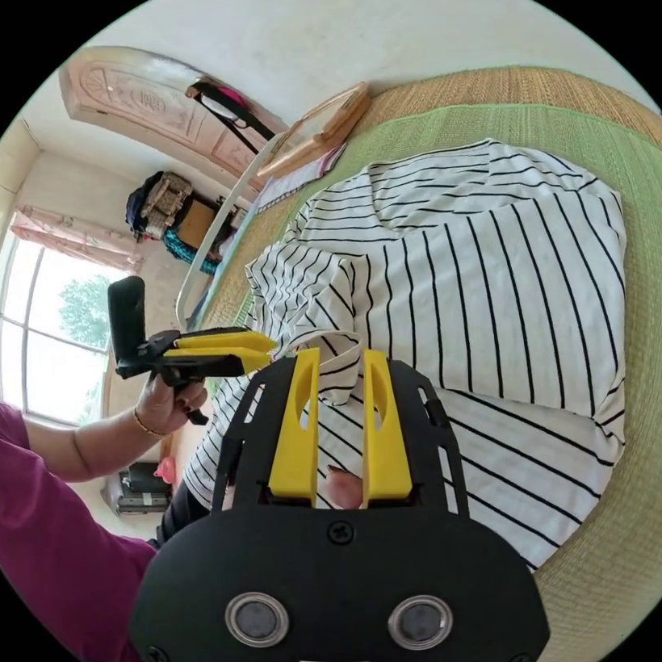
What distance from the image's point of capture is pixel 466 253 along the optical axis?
8.07 inches

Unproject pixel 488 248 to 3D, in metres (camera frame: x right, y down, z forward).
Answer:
(0.159, -0.089, 0.190)

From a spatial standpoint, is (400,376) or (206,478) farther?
(206,478)

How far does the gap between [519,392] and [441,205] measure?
24.2 cm

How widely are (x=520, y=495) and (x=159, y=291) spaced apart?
3.316 metres

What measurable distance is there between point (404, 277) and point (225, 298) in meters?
0.586

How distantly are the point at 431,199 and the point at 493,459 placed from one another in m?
0.313

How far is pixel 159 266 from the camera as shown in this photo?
7.527ft

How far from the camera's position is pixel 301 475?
5.8cm

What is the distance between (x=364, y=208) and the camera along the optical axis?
35.0cm

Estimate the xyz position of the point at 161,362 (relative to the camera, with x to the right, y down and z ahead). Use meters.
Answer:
(-0.163, 0.026, 0.181)

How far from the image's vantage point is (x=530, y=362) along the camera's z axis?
14.2 centimetres

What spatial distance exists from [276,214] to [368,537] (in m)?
0.732

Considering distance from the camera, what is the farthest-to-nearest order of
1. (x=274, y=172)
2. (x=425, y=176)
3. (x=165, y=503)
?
(x=165, y=503), (x=274, y=172), (x=425, y=176)

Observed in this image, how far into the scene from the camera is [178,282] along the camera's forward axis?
2.506 m

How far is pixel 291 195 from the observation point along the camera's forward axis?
60.4cm

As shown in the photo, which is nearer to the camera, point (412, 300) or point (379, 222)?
point (412, 300)

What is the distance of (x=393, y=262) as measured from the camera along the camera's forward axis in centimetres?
26.0

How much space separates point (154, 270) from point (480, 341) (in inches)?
126.34

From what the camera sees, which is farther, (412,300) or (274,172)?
(274,172)

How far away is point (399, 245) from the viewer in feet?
0.855

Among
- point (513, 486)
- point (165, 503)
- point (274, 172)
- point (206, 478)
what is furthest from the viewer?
point (165, 503)

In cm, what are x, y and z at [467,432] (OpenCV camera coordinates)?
(12.0, 8.6, 16.3)
